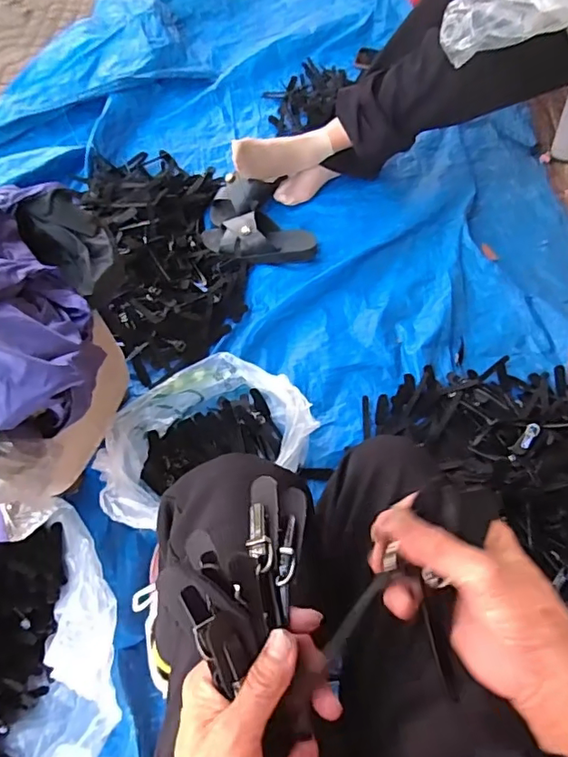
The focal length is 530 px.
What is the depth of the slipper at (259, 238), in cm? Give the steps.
Opposite edges: (206, 229), (310, 260)
Actual size across the line of sight: about 21.2 cm
Size in the image = sqrt((310 - 206)^2 + (260 - 229)^2) = 109 px
Depth = focal length * actual size / size in the image = 530 * 21.2 / 109 = 103.1 cm
